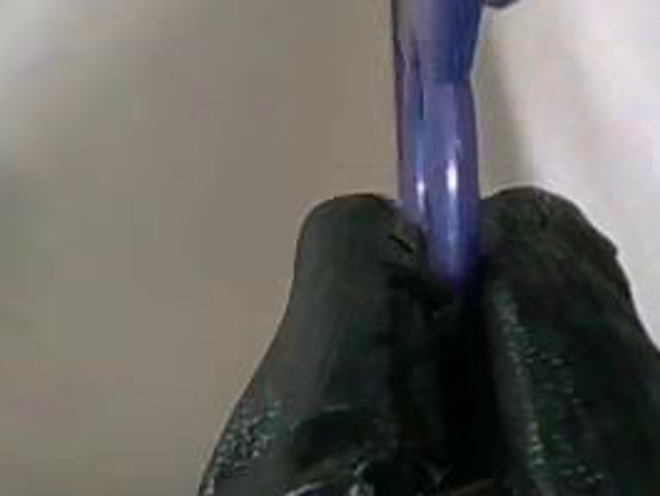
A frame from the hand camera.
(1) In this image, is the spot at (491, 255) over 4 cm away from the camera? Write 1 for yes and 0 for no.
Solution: 1
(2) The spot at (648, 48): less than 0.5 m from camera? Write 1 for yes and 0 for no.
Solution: 1
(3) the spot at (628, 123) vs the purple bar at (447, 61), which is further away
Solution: spot at (628, 123)
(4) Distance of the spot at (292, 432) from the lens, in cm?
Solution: 6.6
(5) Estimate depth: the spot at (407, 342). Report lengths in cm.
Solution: 7.2
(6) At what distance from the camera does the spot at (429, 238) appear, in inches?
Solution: 3.5
